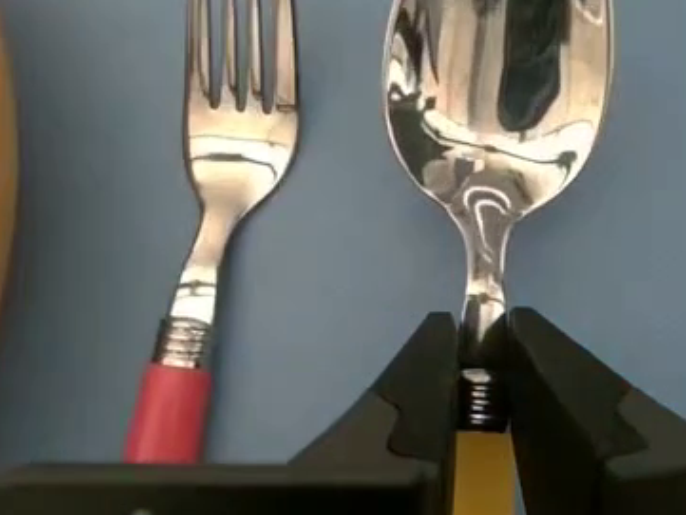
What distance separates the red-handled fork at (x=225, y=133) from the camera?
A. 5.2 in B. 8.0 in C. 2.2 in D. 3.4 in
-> A
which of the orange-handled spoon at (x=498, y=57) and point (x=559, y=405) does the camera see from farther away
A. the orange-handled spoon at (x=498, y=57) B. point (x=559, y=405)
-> A
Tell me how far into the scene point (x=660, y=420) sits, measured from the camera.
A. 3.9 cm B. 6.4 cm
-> B
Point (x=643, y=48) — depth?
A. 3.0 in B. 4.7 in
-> B
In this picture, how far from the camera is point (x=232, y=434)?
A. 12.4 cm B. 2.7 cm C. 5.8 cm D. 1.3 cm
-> A
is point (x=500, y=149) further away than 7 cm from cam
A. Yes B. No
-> A
